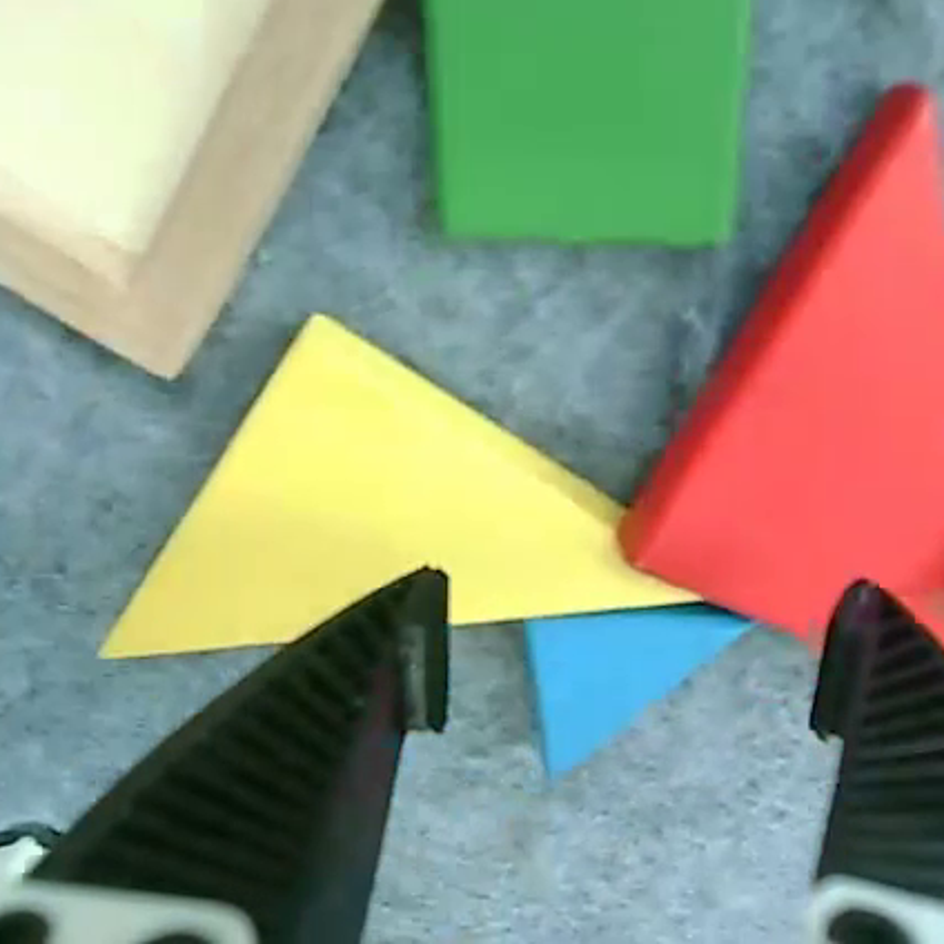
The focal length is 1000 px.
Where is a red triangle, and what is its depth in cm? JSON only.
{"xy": [822, 466], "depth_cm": 13.0}
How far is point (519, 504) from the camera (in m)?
0.14
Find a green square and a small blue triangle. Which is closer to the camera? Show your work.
Green square: pixel (588, 43), depth ≈ 10.9 cm
Small blue triangle: pixel (604, 666), depth ≈ 14.8 cm
Depths: 10.9 < 14.8
Closer: green square
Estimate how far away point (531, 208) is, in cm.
11.7
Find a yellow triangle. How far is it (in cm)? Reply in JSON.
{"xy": [357, 477], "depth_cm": 13.5}
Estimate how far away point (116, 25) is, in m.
0.12
